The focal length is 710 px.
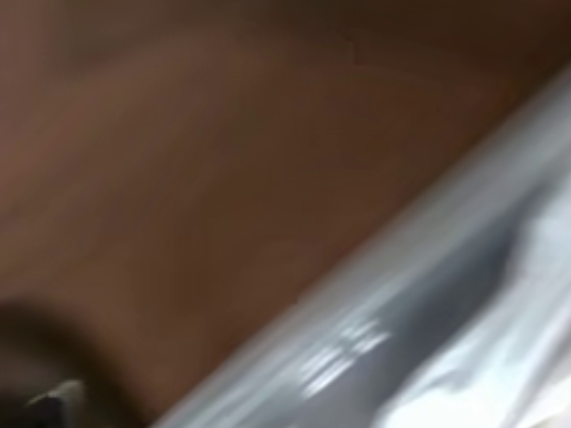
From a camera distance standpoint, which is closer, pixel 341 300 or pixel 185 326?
pixel 341 300

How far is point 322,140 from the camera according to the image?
0.246 meters

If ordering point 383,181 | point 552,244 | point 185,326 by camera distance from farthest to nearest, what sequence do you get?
1. point 185,326
2. point 383,181
3. point 552,244

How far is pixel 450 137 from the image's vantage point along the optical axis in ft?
0.763

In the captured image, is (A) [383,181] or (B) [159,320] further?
(B) [159,320]

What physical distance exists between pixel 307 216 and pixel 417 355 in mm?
61

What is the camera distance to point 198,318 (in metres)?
0.259

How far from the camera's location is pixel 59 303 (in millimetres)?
277

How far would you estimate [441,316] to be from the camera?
227 millimetres

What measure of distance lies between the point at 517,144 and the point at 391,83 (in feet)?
0.156

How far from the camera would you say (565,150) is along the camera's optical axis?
8.43 inches

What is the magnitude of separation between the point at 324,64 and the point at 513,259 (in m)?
0.093

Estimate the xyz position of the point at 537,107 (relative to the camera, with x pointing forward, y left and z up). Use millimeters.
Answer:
(222, -82, 35)

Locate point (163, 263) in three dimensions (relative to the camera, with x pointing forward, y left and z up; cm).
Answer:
(26.4, 4.3, -1.8)

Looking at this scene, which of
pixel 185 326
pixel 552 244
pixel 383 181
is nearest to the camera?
pixel 552 244

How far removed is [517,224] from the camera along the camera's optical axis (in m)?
0.219

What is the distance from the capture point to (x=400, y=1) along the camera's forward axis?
0.783 feet

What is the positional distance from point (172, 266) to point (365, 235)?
0.073m

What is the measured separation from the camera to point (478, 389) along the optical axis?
0.732 feet

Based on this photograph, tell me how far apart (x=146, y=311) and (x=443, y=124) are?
0.127 metres

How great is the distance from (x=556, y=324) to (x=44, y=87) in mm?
207

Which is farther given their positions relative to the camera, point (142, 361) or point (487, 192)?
point (142, 361)

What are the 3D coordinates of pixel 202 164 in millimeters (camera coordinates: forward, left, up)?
(260, 29, 18)
